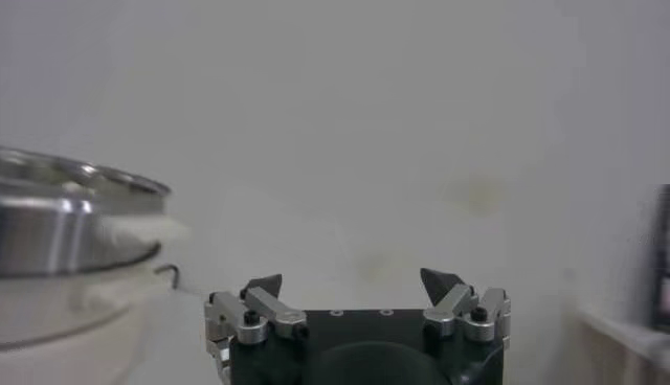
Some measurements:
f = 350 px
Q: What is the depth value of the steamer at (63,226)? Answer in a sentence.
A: The range from the camera to the steamer at (63,226) is 28.5cm.
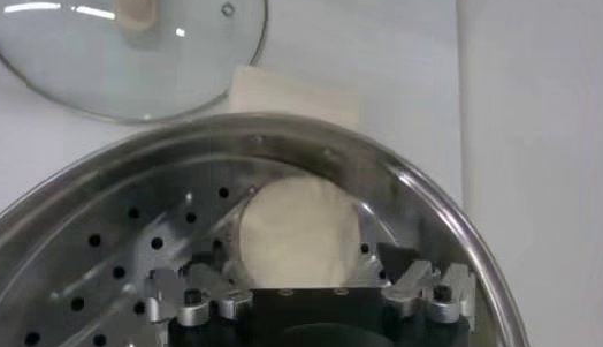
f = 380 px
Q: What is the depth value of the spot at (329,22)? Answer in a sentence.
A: The range from the camera to the spot at (329,22) is 45.9cm.
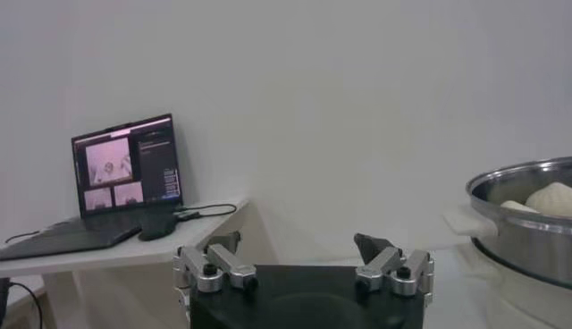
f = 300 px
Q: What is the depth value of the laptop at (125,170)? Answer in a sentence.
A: The range from the camera to the laptop at (125,170) is 84.0cm.
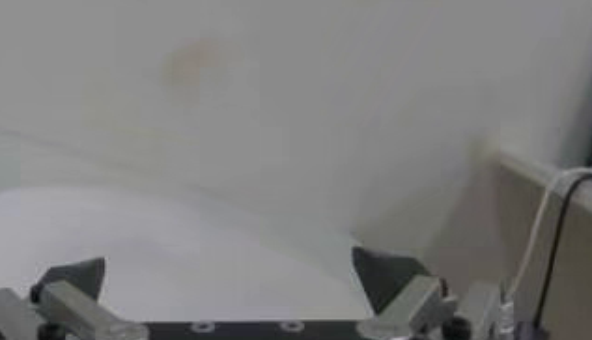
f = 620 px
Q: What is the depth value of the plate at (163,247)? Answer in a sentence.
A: The range from the camera to the plate at (163,247) is 52.9cm.
